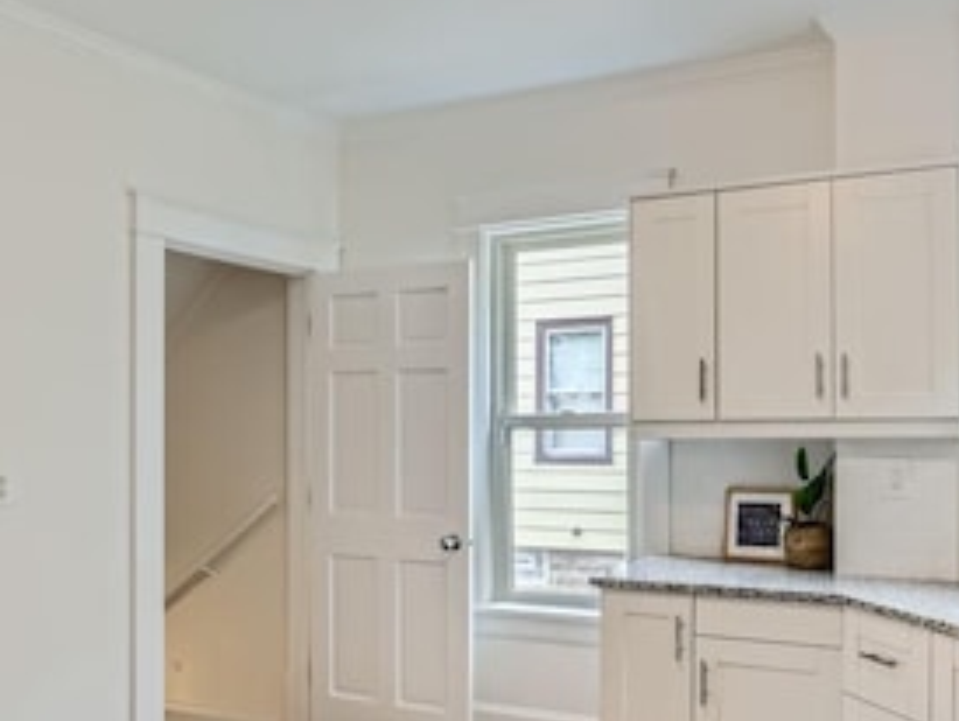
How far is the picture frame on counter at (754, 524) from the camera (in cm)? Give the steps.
Edges: (757, 487), (757, 561)
Actual size ≈ 26.6 cm
Apparent size = 561 - 487 = 74 px
Focal length ≈ 1040 px
Depth = focal length · actual size / apparent size = 1040 · 26.6 / 74 = 373.8 cm
